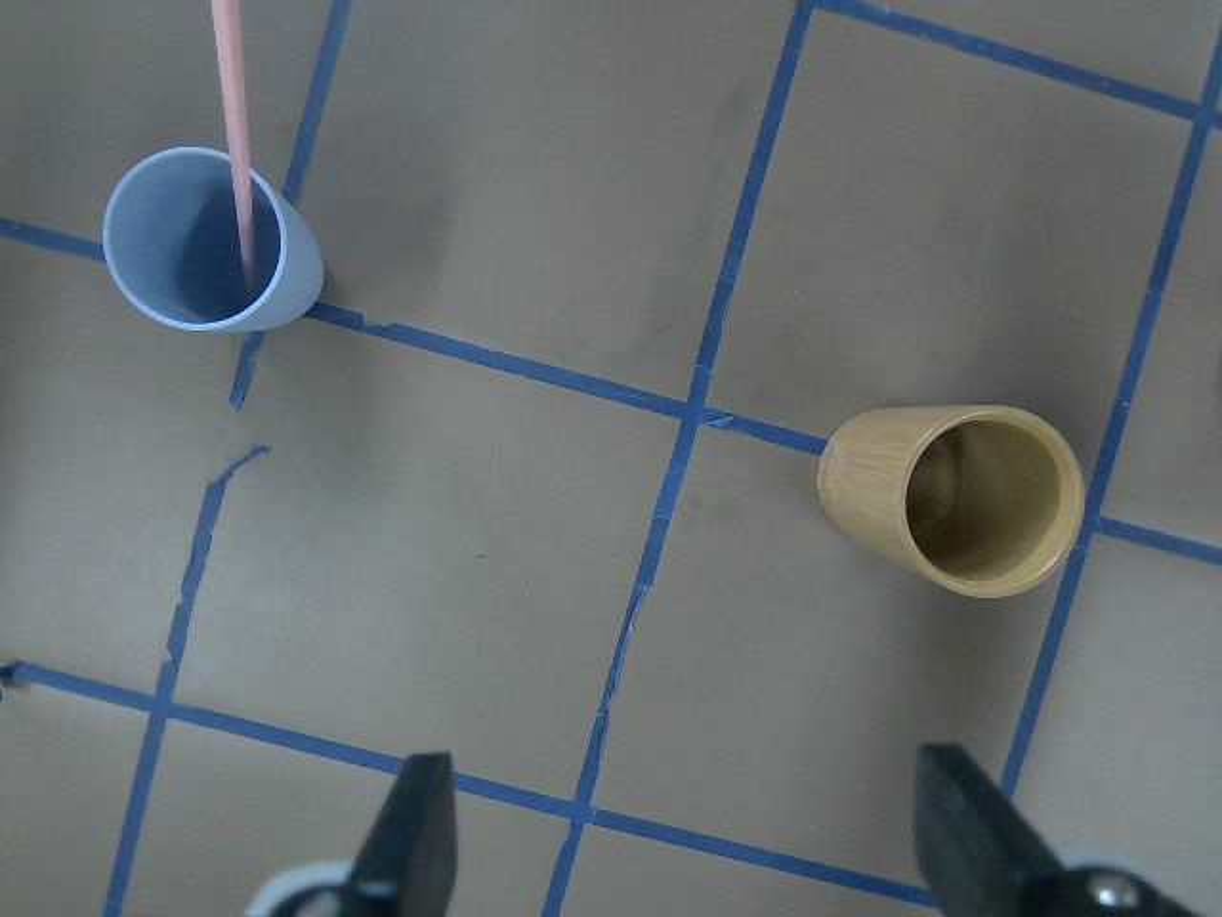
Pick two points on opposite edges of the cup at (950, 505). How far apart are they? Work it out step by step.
True size ≈ 7.8 cm
Endpoints: (950, 407), (950, 589)
Apparent size = 589 − 407 = 182 px
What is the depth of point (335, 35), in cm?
48.4
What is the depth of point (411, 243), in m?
0.49
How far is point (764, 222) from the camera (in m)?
0.49
